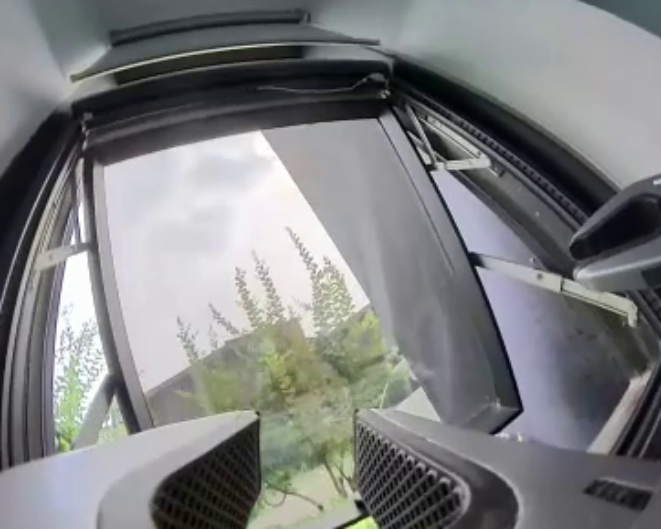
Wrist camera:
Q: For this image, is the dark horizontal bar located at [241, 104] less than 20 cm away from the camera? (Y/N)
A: N
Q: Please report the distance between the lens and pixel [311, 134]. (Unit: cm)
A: It's roughly 58.5 cm from the lens.
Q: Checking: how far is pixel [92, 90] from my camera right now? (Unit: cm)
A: 39.6 cm or so.
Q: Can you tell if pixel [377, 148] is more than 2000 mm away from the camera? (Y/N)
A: N
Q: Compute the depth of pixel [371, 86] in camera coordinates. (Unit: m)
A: I'd say 0.588 m.
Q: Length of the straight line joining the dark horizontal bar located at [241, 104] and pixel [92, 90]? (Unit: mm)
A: 321 mm
